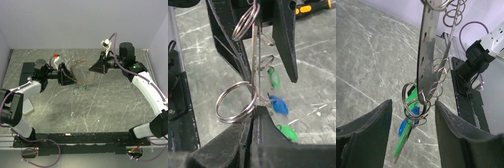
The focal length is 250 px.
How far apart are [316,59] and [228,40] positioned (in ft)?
0.927

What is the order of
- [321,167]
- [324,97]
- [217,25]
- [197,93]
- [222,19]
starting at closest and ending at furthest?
[321,167] < [222,19] < [217,25] < [324,97] < [197,93]

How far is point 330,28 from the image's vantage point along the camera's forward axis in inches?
19.82

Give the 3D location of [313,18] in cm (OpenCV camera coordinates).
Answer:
(13.3, -14.2, 53.2)

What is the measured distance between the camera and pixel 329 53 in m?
0.483

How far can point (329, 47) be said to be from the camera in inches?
19.20

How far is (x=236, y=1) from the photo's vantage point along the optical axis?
0.250 m

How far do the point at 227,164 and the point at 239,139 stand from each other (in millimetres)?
42

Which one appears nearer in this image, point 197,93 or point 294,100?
point 294,100

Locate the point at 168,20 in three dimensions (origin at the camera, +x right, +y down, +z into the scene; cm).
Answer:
(-25.4, -19.4, 77.1)

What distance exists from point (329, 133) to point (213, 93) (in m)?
0.279

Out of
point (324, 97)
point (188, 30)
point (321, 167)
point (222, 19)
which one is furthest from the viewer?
point (188, 30)

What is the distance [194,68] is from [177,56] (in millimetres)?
81

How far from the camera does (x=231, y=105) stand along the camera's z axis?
54.6cm

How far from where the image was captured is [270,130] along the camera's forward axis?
0.328ft

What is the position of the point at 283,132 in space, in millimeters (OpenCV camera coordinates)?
(60, 89, 463)

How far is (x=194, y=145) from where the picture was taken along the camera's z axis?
553 millimetres

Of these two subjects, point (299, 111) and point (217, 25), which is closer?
point (217, 25)

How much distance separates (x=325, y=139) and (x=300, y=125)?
5.2 cm

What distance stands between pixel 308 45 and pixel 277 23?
0.262 meters

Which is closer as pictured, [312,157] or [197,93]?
[312,157]

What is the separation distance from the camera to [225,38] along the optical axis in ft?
0.910

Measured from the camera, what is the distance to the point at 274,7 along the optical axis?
0.861ft
